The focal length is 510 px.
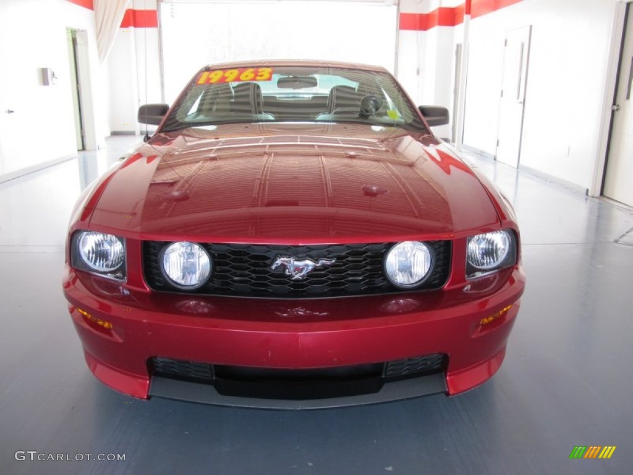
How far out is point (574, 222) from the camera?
14.7 feet

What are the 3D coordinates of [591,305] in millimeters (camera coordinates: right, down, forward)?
(1435, 353, 2666)

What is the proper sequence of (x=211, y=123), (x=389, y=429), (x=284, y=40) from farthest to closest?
(x=284, y=40)
(x=211, y=123)
(x=389, y=429)

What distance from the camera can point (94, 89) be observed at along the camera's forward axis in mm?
9164

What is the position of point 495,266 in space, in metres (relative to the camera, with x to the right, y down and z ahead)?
(0.54, 0.09, 1.55)

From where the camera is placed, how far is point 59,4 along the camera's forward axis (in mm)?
7859

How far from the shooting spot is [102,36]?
9516 mm

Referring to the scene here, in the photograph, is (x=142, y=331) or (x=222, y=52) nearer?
(x=142, y=331)

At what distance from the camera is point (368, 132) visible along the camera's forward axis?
7.41 feet

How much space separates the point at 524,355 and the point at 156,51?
1131 centimetres

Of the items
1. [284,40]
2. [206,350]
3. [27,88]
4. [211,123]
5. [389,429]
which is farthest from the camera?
[284,40]

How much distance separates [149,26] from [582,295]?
11149mm

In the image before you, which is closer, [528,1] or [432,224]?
[432,224]

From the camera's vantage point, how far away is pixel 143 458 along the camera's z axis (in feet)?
5.00

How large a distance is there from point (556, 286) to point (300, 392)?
2087mm

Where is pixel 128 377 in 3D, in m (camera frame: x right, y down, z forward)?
(-0.54, 0.40, 1.47)

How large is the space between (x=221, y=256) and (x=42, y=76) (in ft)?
23.3

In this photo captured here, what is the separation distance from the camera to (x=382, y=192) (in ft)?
5.00

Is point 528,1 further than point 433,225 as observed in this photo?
Yes

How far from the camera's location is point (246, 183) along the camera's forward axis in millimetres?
1544

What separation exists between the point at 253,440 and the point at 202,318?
521mm

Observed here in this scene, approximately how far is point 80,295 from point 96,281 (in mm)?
59

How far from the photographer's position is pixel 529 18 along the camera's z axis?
7.06m
